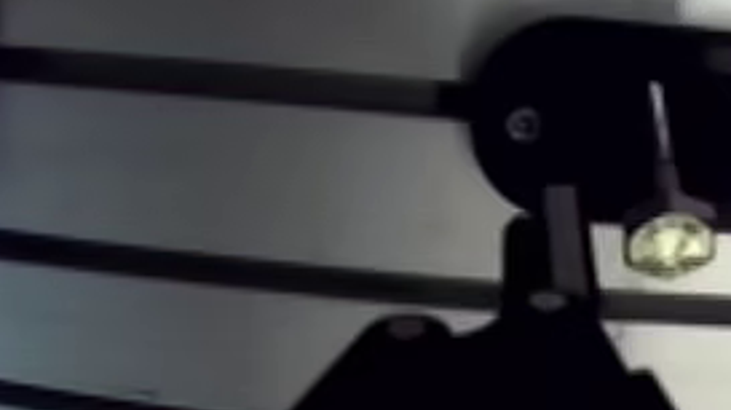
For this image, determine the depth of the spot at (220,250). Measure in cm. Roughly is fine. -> ~25 centimetres.
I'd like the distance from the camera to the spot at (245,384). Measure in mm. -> ~271 millimetres.
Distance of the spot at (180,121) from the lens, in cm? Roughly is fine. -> ~24 centimetres.
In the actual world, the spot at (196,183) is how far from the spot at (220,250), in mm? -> ~19 millimetres.
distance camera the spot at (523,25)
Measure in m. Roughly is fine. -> ~0.22 metres.
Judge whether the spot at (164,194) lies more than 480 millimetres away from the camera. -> No.
